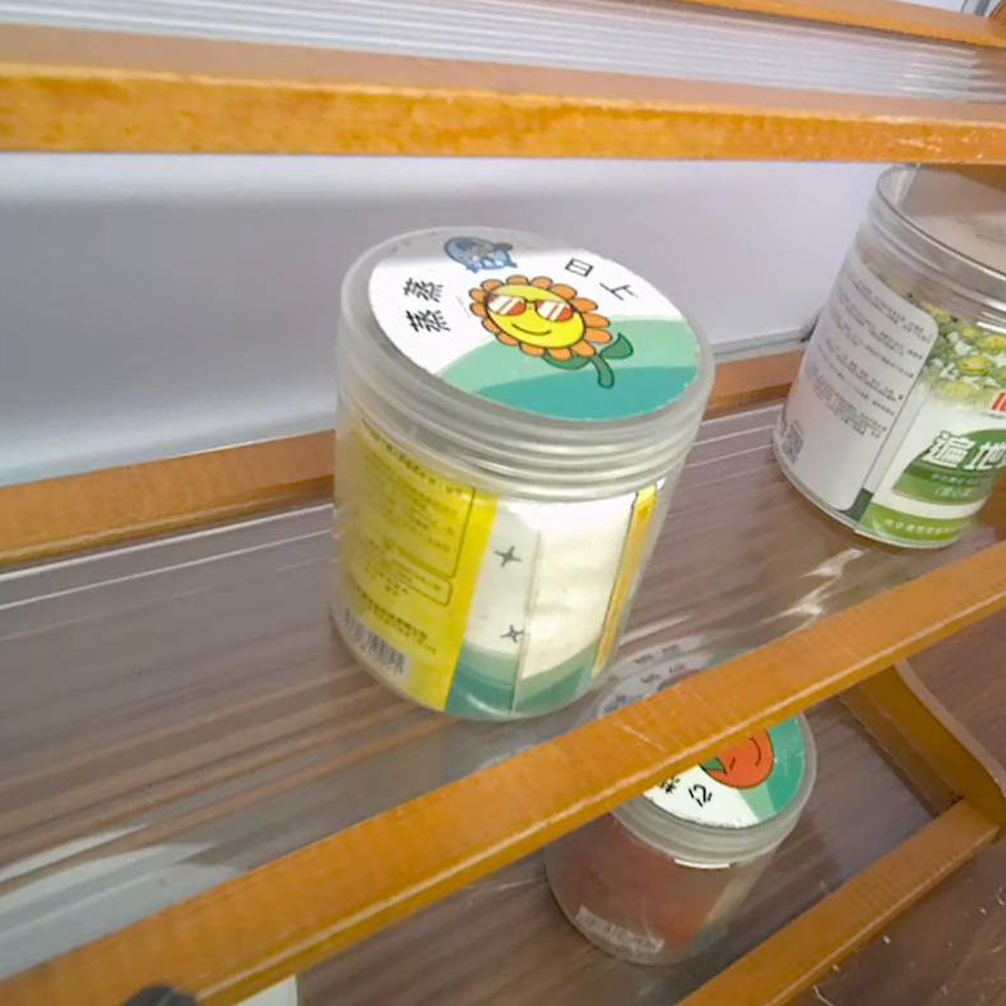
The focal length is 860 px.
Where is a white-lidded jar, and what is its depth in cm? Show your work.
Position in the image: (522, 367)
Edges: (338, 459), (669, 491)
Span in the image = √((669 − 338)² + (491 − 459)²) = 333 px
True span ≈ 7.5 cm
Distance = focal length × true span ÷ span in the image = 860 × 7.5 ÷ 333 = 19.4 cm
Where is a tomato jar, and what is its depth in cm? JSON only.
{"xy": [659, 869], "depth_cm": 28.7}
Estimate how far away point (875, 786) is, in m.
0.406
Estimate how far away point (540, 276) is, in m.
0.207
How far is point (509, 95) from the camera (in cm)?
12.8
